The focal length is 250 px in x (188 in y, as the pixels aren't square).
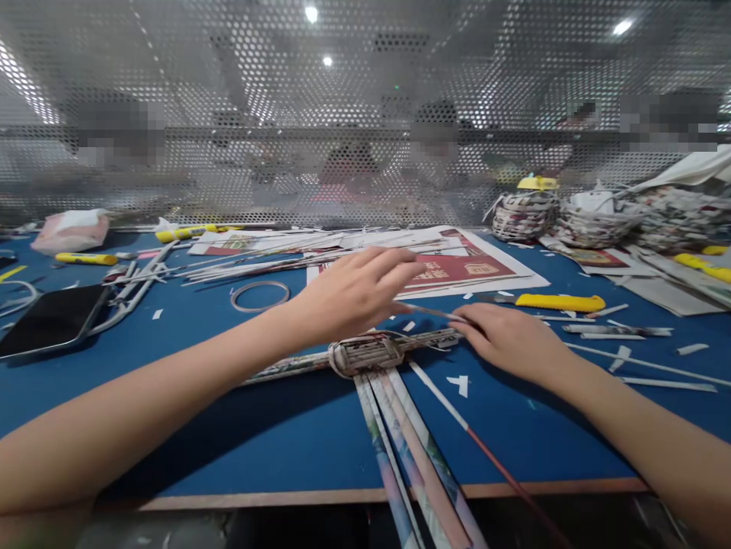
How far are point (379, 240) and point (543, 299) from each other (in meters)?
0.352

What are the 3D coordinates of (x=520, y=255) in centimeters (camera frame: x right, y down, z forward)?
(33.5, -5.6, 53.5)

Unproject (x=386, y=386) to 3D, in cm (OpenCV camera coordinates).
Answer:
(2.0, 14.7, 24.6)

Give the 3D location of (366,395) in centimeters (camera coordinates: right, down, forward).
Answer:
(0.0, 15.5, 24.1)

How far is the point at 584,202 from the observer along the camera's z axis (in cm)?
55.1

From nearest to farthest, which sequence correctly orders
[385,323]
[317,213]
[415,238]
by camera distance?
[385,323] → [415,238] → [317,213]

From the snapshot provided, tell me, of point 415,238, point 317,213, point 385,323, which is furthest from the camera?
point 317,213

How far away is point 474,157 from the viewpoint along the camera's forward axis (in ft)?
4.720

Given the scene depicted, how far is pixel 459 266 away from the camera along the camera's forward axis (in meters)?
0.477

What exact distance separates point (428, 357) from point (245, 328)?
20.4 cm

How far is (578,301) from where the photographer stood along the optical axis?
0.373 m

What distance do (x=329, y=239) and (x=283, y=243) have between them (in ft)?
0.340

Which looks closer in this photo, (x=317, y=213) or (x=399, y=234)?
(x=399, y=234)

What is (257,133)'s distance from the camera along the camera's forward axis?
14.139 ft

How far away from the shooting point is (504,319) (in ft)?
0.718

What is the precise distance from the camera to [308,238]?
0.568 m

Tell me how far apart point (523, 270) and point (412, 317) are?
0.880 feet

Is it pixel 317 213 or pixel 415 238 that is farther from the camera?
pixel 317 213

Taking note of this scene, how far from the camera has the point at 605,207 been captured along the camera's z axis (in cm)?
54.6

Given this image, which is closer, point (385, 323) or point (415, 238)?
point (385, 323)

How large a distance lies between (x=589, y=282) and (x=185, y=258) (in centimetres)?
77.6

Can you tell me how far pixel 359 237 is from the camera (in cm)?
58.1

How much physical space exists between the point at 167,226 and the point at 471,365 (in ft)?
2.461
